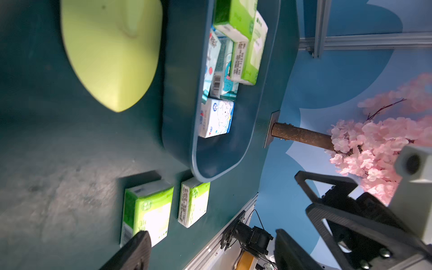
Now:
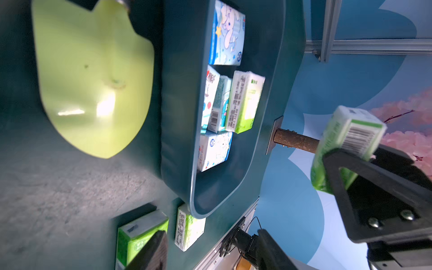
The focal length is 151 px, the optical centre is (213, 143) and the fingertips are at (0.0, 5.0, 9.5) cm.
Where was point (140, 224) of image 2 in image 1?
[146, 187]
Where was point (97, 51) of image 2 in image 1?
out of view
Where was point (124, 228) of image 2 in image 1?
[131, 189]
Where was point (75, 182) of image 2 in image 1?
[87, 130]
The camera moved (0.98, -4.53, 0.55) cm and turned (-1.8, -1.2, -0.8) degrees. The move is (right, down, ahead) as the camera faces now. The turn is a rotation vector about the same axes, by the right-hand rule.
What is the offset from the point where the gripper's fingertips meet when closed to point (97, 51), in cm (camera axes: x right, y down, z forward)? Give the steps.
Same point in image 1: out of view, so can't triangulate
Depth by eye ≈ 9.8 cm
Right of the camera ≈ -7.5 cm
Down from the camera ≈ -5.7 cm
From the fingertips = (right, down, depth) - fingertips = (-7.5, -5.7, 9.8) - (0.0, 5.0, 9.5) = (-7.5, -10.7, 0.3) cm
Would the fingertips close on that exact spot? no
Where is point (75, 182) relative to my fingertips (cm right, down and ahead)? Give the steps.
Same point in image 1: (87, 130)
Lens distortion: small
With the camera's turn undone = (87, 130) rotated by (1.8, 1.2, 0.8) degrees = (92, 124)
Disparity in y = 124 - 182 = -58 px
Pixels from centre = 124 - 143 = -19 px
Depth = (focal length · move down - pixels from centre · move ahead) / disparity = (151 · (-4.53) - (-19) · 0.55) / (-58) = (-684.03 - (-10.45)) / (-58) = -673.58 / (-58) = 11.6 cm
Right of the camera ≈ -10.6 cm
Down from the camera ≈ 2.7 cm
From the fingertips = (right, down, depth) - fingertips = (-10.6, 2.7, 11.6) - (0.0, 5.0, 9.5) = (-10.6, -2.3, 2.1) cm
Would the fingertips close on that exact spot? no
